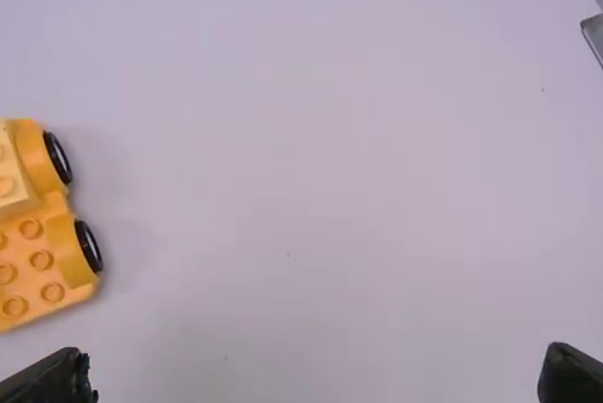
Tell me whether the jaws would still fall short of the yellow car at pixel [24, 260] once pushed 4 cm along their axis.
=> yes
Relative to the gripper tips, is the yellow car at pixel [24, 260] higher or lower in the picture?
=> The yellow car at pixel [24, 260] is higher in the picture.
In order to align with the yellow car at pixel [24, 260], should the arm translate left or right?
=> Going by the photo, left.
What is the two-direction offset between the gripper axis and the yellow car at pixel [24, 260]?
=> Go 13.2 cm to the left and 4.2 cm down.
